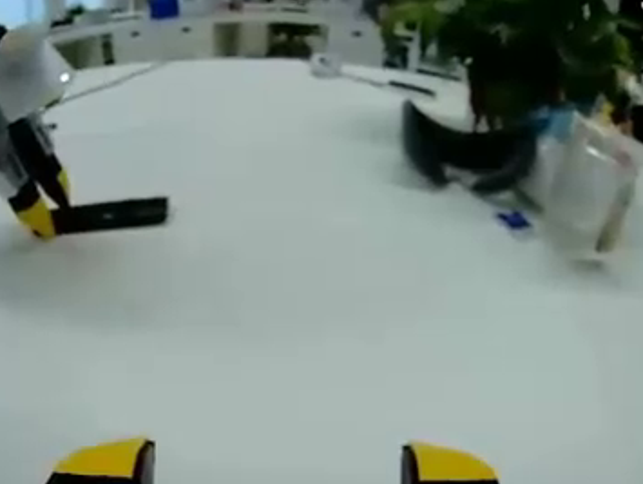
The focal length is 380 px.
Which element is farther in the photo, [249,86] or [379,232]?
[249,86]

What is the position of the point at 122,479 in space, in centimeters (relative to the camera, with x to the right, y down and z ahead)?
(-4.9, 6.1, 7.4)

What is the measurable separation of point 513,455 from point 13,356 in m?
0.35

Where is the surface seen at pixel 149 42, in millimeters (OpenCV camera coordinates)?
(-1147, -1413, 2211)

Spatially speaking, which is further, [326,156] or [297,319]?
[326,156]

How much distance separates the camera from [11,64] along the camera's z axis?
20.1cm

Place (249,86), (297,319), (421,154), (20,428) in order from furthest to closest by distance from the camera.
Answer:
(249,86), (421,154), (297,319), (20,428)

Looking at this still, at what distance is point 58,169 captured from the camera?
12.65 inches

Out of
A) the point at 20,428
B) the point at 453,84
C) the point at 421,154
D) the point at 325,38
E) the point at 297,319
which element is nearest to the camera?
the point at 20,428

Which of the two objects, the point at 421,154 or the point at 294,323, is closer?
the point at 294,323

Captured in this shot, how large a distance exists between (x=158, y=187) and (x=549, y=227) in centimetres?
46.5

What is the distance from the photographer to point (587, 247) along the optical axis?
363 millimetres

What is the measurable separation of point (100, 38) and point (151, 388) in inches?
124.86

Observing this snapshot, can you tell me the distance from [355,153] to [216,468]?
0.42m

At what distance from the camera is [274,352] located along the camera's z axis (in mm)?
247

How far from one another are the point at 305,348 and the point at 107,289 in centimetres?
16.6

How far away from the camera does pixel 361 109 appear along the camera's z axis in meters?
0.67

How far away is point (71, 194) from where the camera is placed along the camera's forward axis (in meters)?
0.38

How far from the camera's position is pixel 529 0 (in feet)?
1.19

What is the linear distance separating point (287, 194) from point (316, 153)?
0.379ft

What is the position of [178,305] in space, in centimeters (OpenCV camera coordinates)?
(-10.6, 4.7, 26.9)

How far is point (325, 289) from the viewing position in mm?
300

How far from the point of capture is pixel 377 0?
2541 mm
